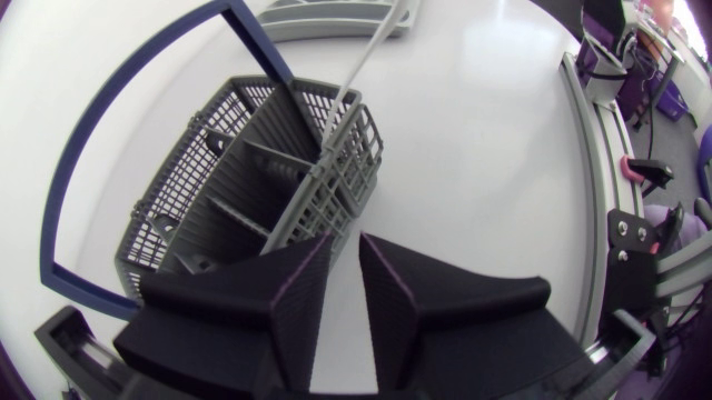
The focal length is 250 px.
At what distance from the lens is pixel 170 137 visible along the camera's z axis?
0.408 m

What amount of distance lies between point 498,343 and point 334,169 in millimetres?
154

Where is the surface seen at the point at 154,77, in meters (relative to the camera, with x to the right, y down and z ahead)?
(-0.523, -0.285, 0.498)

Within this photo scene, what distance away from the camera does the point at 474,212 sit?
0.726 feet

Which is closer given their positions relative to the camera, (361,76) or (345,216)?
(345,216)

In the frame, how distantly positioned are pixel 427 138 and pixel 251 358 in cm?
27.6

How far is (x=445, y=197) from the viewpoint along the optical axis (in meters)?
0.236

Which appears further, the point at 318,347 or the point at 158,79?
the point at 158,79

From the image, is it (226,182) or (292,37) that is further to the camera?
(292,37)

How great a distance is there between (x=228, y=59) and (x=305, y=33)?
0.209 metres

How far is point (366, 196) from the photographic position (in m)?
0.233

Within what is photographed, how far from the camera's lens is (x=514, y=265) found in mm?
188

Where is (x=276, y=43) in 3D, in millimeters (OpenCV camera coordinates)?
(-147, -293, 466)

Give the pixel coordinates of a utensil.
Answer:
(355, 73)

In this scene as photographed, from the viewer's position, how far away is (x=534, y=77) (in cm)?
28.0

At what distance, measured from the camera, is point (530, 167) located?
8.88 inches

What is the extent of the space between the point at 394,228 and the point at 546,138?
22.4 cm

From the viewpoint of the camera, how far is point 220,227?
0.180 metres
